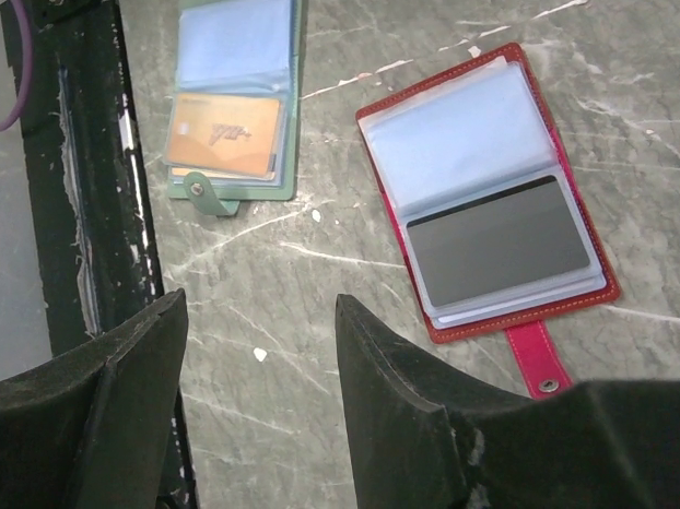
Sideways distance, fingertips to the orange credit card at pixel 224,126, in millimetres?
33 mm to the left
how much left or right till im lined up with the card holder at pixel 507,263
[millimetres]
136 mm to the right
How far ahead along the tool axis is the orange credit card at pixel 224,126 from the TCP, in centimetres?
about 20.8 cm
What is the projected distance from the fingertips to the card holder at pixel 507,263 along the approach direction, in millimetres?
about 83 mm
